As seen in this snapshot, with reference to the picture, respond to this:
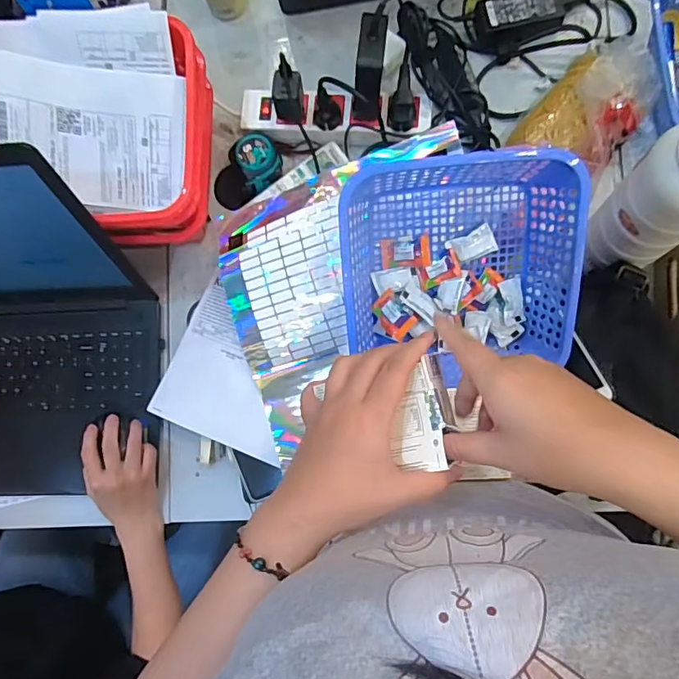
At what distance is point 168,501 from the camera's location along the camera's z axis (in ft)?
2.039

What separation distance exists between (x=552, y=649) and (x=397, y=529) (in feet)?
0.478

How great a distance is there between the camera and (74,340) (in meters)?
0.674

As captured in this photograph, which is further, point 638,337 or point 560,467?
point 638,337

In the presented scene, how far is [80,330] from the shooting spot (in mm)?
678

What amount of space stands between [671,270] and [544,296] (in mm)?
190

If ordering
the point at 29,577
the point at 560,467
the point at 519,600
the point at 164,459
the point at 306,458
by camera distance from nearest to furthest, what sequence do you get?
the point at 519,600
the point at 560,467
the point at 306,458
the point at 164,459
the point at 29,577

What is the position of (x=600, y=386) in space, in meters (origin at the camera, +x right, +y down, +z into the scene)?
(0.280, 0.053, 0.515)

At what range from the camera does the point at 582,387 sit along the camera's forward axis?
293mm

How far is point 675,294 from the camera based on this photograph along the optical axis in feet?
1.856

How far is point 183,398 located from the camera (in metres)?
0.629

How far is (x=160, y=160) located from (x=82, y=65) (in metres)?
0.130

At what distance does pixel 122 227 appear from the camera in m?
0.567

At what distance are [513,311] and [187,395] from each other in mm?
411

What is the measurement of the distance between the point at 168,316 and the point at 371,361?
41.3 centimetres

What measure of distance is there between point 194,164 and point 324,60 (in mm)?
286

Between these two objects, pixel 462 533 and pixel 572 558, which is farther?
pixel 462 533

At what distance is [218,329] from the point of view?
0.640 meters

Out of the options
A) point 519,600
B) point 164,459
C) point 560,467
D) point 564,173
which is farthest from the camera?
point 164,459

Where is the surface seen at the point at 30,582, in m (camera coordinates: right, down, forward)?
(-0.539, 0.427, 0.823)

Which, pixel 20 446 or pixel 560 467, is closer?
pixel 560 467

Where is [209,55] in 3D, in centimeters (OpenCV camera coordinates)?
(-18.5, -40.2, 74.7)

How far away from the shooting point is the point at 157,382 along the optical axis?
0.650 m
